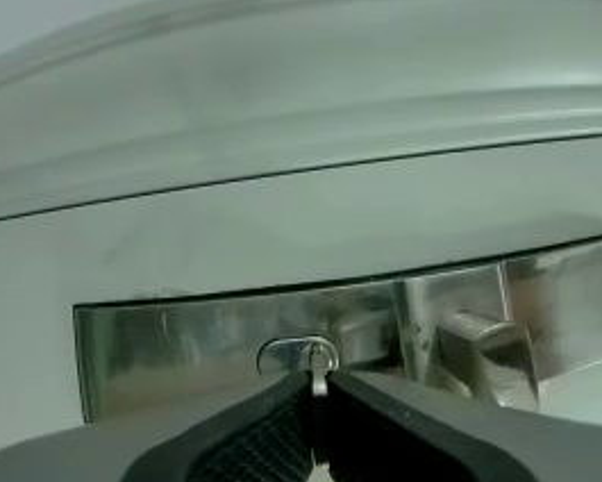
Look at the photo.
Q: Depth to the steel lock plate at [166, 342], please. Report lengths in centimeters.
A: 16.5 cm
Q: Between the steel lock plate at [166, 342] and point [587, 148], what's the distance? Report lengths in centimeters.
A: 25.7 cm
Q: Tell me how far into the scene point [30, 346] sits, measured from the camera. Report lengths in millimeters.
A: 176 mm
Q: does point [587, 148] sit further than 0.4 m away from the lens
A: no
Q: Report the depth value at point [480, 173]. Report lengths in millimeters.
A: 163 mm
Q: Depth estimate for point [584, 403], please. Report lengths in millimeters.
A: 151 mm
